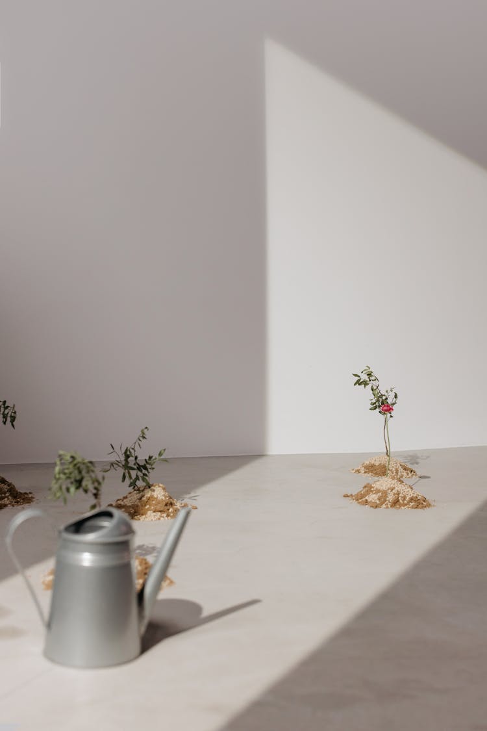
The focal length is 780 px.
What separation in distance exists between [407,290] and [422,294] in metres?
0.12

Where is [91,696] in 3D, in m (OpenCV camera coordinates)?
(-0.32, 0.70, 1.65)

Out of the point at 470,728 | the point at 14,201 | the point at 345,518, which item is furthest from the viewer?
the point at 14,201

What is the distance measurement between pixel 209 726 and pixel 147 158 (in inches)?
154

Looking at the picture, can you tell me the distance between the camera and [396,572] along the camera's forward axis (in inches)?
99.6

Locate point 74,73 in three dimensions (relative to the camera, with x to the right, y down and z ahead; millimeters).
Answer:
(-1028, -1776, 4723)

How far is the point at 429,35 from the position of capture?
17.0ft

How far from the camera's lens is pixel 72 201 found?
187 inches

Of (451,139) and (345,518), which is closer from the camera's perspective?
(345,518)

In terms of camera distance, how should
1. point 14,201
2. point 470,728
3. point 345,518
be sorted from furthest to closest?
point 14,201 → point 345,518 → point 470,728

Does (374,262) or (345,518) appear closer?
(345,518)

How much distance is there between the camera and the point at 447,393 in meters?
5.40

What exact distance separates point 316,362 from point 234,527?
219 cm

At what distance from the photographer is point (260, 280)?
504cm

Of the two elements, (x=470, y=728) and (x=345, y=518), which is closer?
(x=470, y=728)

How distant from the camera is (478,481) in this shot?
415 cm

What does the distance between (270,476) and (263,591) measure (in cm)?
191

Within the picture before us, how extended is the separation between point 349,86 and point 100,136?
169cm

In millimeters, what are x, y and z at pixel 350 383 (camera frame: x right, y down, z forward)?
(711, 121, 5176)

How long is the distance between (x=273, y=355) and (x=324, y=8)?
7.49 feet

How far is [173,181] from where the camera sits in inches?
193

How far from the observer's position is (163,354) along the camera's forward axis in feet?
16.1

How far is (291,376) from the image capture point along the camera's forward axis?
5.09 meters
